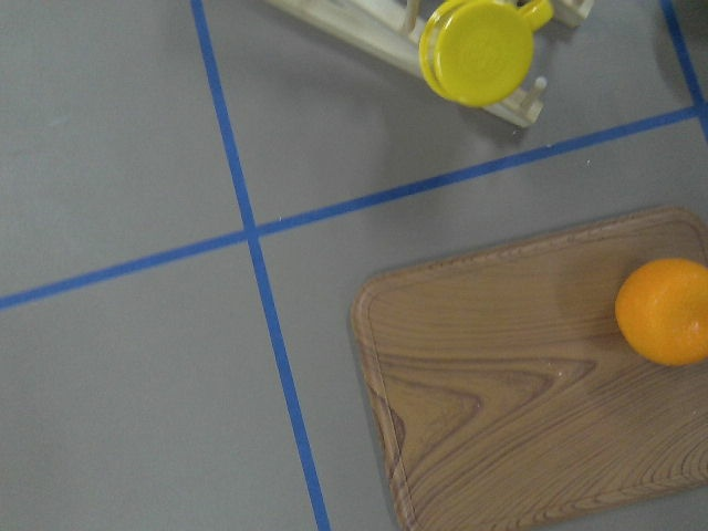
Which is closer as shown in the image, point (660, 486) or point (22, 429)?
point (660, 486)

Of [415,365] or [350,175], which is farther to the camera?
[350,175]

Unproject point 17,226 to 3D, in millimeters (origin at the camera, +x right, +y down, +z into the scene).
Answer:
(-294, -36, 447)

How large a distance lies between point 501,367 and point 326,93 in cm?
27.5

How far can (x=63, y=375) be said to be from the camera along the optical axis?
1.421 ft

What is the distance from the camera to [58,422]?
1.409 feet

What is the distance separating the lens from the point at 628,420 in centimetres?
40.3

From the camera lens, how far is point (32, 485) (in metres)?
0.425

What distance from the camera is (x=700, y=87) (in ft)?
1.452

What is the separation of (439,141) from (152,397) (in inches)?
12.87

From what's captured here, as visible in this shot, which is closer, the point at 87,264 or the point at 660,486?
the point at 660,486

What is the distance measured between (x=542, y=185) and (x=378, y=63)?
177mm

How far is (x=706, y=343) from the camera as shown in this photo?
35.4 centimetres

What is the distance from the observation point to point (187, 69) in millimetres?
457

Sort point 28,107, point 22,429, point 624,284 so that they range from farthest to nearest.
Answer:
point 28,107, point 22,429, point 624,284

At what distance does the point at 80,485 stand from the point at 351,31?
443 mm

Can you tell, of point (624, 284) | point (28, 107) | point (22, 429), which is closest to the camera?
point (624, 284)

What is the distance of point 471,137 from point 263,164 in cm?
18.1

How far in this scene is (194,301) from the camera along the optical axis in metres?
0.436

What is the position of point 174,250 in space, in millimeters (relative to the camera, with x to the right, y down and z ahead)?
(-154, -15, 441)

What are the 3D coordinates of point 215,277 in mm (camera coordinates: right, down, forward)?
(-118, 8, 438)

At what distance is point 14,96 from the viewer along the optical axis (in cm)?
45.8

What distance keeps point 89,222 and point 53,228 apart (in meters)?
0.032
